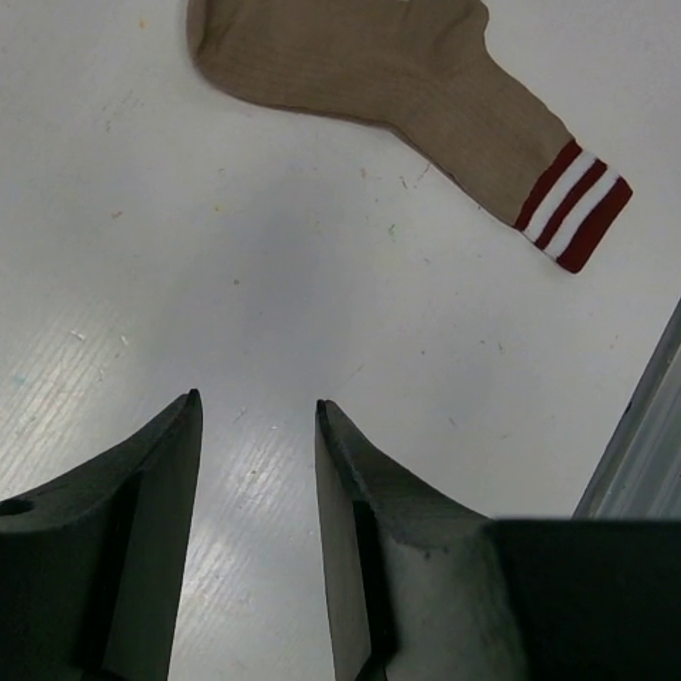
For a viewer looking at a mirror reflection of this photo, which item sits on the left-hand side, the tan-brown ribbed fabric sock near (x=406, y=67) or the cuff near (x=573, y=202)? the cuff
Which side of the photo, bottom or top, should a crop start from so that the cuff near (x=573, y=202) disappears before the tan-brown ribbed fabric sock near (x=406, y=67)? bottom
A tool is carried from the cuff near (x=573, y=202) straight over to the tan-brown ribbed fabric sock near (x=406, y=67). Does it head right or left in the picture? left
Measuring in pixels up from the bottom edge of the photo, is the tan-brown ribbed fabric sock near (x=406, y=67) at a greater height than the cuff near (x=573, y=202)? yes
